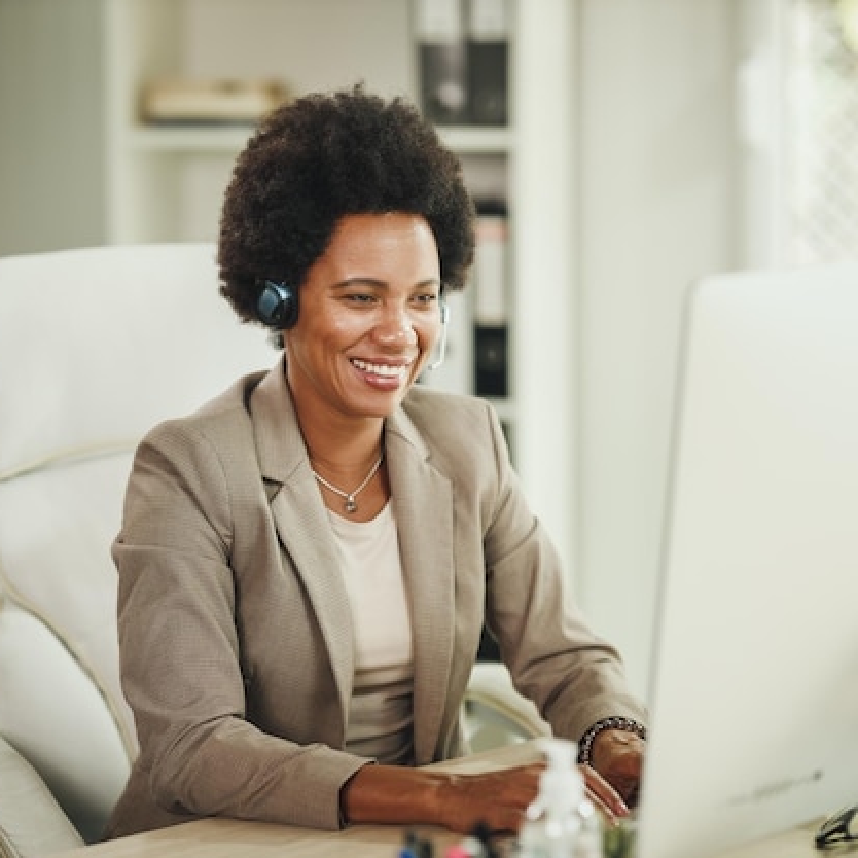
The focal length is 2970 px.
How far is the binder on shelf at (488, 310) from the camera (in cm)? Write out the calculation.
Edge pixels: (490, 198), (490, 397)
True size ≈ 27.8 cm
Apparent size = 397 - 198 = 199 px
Depth = focal length × true size / apparent size = 2970 × 27.8 / 199 = 414.9 cm
